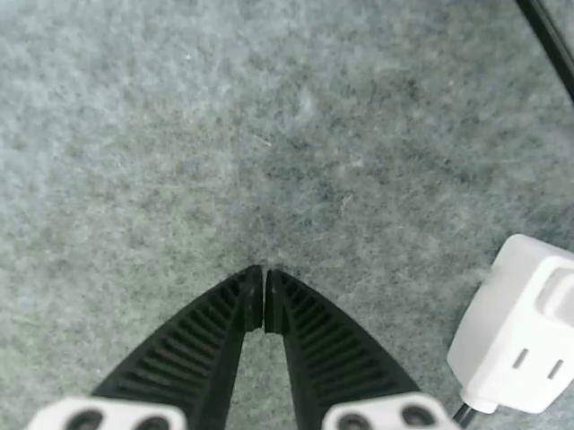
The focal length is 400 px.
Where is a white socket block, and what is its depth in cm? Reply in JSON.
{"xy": [520, 336], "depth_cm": 11.5}
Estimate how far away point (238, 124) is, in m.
0.113
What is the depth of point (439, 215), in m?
0.123
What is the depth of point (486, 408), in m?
0.132
